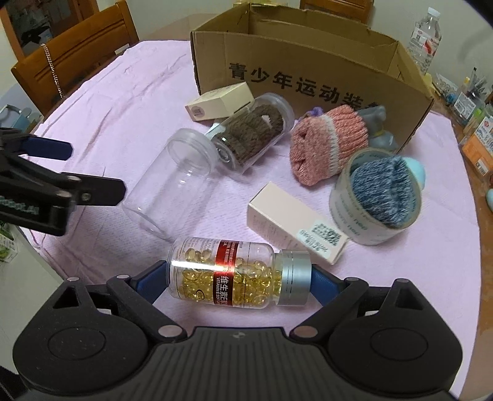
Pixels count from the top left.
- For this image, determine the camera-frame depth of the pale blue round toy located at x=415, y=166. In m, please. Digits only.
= 0.188
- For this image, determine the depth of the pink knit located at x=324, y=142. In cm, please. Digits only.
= 18.3
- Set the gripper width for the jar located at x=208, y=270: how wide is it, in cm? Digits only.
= 3.8
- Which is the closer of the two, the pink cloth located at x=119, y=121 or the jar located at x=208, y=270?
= jar
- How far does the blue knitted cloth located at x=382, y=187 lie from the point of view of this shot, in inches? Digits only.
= 5.6
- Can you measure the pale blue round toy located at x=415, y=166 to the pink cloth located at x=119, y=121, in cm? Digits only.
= 37.8
